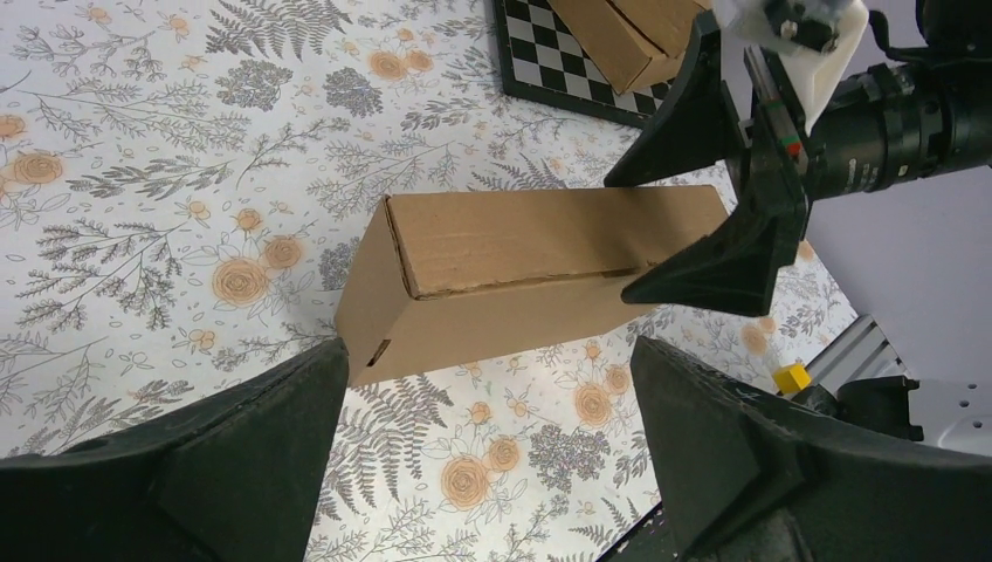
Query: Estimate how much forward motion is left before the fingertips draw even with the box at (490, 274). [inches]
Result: Roughly 3.7 in
